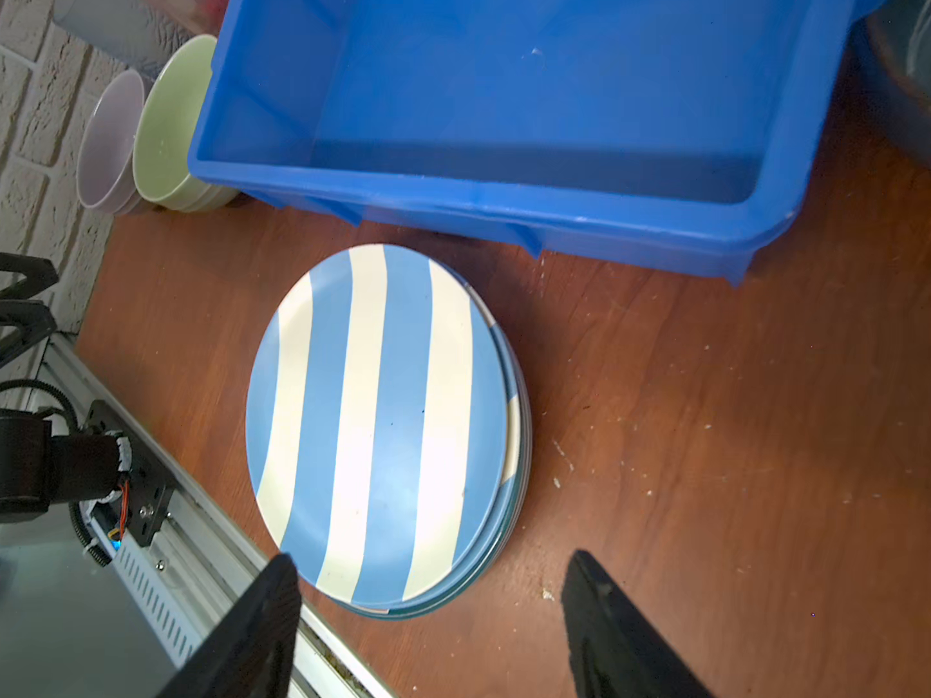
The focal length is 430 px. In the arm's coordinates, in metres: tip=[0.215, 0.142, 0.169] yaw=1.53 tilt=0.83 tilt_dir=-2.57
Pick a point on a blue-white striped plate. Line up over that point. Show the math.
Blue-white striped plate: at (375, 415)
Going straight down, the gripper lands at: (589, 479)
Offset right in the picture ~ -0.117 m
Offset up in the picture ~ 0.033 m
Picture right, in the arm's axes = (cos(yaw), sin(yaw)) = (cos(1.53), sin(1.53)) = (0.041, 0.999)
Picture up, in the arm's axes = (-sin(yaw), cos(yaw)) = (-0.999, 0.041)
Move = offset right * picture right + offset up * picture up = -0.117 * (0.041, 0.999) + 0.033 * (-0.999, 0.041) = (-0.038, -0.116) m
Goal = tip + move = (0.215, 0.142) + (-0.038, -0.116) = (0.177, 0.026) m
Distance to move = sqrt((-0.038)**2 + (-0.116)**2) = 0.122 m
Lined up to begin with (within 0.02 m)? 0.122 >= 0.02, so no
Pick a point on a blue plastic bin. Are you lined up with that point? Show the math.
Blue plastic bin: at (585, 103)
Going straight down, the gripper lands at: (589, 479)
Offset right in the picture ~ 0.013 m
Offset up in the picture ~ 0.208 m
Picture right, in the arm's axes = (cos(yaw), sin(yaw)) = (cos(1.53), sin(1.53)) = (0.041, 0.999)
Picture up, in the arm's axes = (-sin(yaw), cos(yaw)) = (-0.999, 0.041)
Move = offset right * picture right + offset up * picture up = 0.013 * (0.041, 0.999) + 0.208 * (-0.999, 0.041) = (-0.207, 0.022) m
Goal = tip + move = (0.215, 0.142) + (-0.207, 0.022) = (0.008, 0.164) m
Distance to move = sqrt((-0.207)**2 + 0.022**2) = 0.208 m
Lined up (within 0.02 m)? 0.208 >= 0.02, so no
